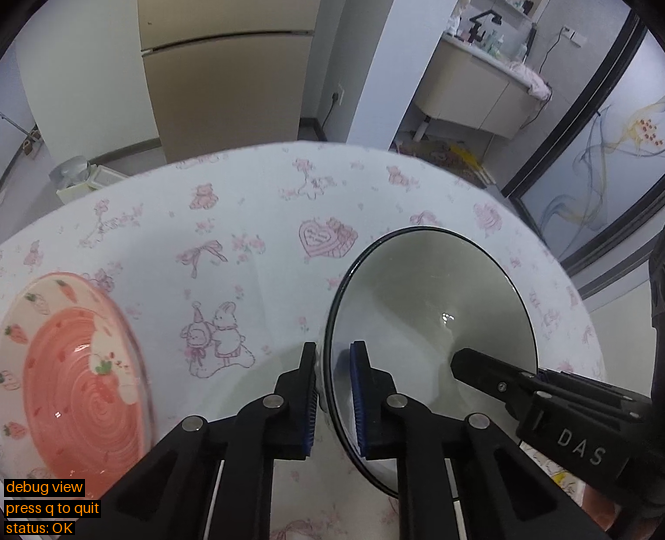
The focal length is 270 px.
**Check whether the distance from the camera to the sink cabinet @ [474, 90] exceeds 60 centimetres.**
yep

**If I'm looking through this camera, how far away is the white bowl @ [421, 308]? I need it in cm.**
14.0 centimetres

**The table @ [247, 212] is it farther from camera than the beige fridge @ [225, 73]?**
nope

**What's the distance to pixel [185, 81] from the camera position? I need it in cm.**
57.2 centimetres

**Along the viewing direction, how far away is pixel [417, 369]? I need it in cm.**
14.2 centimetres

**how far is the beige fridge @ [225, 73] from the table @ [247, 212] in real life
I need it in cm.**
73.1 centimetres

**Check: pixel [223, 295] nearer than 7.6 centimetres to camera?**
nope

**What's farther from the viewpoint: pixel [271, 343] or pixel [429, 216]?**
pixel [429, 216]

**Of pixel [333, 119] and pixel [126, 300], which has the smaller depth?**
pixel [126, 300]

